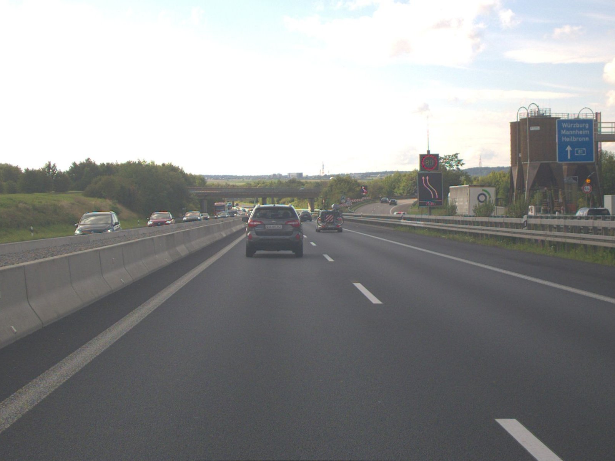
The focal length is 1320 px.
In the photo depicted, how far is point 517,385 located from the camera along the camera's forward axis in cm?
1157

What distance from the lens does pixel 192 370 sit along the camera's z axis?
1246cm

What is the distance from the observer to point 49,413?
32.4 ft

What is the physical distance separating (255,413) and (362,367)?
2904mm

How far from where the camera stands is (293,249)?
41000mm

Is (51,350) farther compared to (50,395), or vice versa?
(51,350)

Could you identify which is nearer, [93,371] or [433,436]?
[433,436]

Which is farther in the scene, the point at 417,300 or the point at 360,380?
the point at 417,300

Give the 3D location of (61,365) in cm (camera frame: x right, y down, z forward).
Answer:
(-241, 132, 1288)

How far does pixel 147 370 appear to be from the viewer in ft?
40.5

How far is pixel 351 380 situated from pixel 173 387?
1636 millimetres

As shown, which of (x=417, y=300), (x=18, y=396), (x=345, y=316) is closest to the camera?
(x=18, y=396)

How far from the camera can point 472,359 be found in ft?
44.0

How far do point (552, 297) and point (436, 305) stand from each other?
2.82 metres

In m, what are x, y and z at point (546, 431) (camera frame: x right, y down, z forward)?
(1.64, 1.38, 9.11)

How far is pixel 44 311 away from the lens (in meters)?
16.7

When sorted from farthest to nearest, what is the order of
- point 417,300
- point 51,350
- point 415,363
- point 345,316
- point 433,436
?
point 417,300 → point 345,316 → point 51,350 → point 415,363 → point 433,436

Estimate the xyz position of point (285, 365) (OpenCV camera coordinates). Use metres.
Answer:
(-0.21, 1.32, 12.91)

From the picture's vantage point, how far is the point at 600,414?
1005cm

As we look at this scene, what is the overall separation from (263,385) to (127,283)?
13.2 meters

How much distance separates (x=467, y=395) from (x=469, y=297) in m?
12.4

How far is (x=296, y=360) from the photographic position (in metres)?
13.4

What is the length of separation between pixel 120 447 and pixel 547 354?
6.58m
